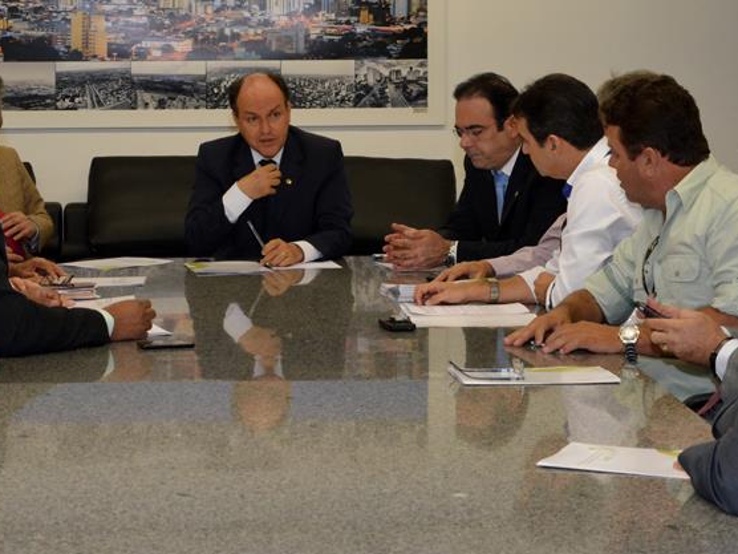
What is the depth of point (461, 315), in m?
3.623
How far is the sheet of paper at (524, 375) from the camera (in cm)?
279.3
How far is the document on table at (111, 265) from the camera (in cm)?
500.4
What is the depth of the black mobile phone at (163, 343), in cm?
323.0
